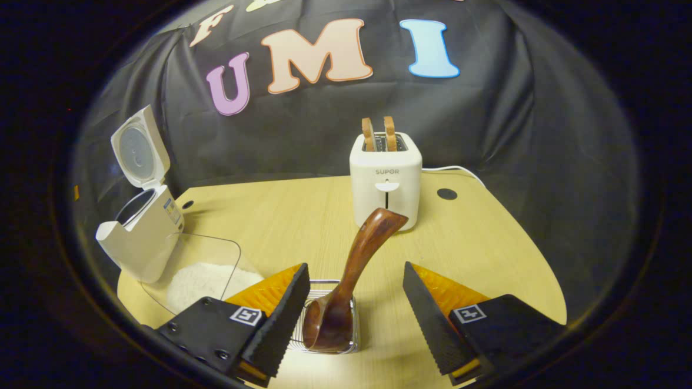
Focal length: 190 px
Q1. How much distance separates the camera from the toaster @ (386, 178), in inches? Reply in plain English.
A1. The range from the camera to the toaster @ (386, 178) is 11.3 in.

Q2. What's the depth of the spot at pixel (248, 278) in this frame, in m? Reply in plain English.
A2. The distance from the camera to the spot at pixel (248, 278) is 0.245 m.

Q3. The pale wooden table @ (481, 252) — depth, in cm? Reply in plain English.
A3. The pale wooden table @ (481, 252) sits 26.7 cm from the camera.

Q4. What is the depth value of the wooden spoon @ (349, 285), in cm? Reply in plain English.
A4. The range from the camera to the wooden spoon @ (349, 285) is 13.8 cm.

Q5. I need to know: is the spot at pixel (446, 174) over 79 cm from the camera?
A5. No

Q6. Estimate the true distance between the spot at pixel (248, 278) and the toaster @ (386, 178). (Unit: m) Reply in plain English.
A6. A straight line from the spot at pixel (248, 278) to the toaster @ (386, 178) would be 0.290 m long.

